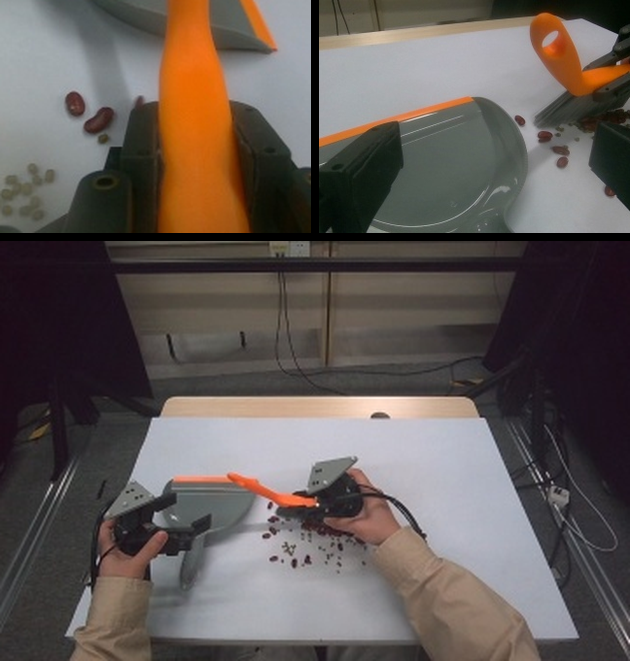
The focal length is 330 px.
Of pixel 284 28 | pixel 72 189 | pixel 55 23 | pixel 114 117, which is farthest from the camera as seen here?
pixel 284 28

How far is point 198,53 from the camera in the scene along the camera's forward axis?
0.272 ft

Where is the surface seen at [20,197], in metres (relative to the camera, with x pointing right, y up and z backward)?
(-0.058, -0.035, -0.143)

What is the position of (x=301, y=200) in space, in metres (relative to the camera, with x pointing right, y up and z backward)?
(0.028, -0.016, -0.063)

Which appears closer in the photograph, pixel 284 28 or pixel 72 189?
pixel 72 189

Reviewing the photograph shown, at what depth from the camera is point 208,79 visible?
8.0cm

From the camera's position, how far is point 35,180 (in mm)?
147

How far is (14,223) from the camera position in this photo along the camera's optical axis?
0.137 meters

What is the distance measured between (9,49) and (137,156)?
5.62 inches

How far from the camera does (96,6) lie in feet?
0.706

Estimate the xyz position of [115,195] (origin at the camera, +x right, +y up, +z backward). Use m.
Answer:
(-0.008, -0.016, -0.066)

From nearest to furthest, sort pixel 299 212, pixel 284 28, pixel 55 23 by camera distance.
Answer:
pixel 299 212 → pixel 55 23 → pixel 284 28

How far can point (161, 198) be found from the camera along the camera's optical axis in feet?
0.257

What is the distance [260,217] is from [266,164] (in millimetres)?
13

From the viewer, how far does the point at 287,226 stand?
71mm

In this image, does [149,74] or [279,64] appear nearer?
[149,74]

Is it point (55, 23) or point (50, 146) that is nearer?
point (50, 146)

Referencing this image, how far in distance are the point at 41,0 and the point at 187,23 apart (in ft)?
0.515

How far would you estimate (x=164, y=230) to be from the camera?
7.4 cm

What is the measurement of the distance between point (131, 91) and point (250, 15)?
108mm

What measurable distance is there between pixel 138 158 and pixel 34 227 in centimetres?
8.6

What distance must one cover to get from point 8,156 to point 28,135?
1.3 centimetres

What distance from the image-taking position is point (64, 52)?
7.49 inches
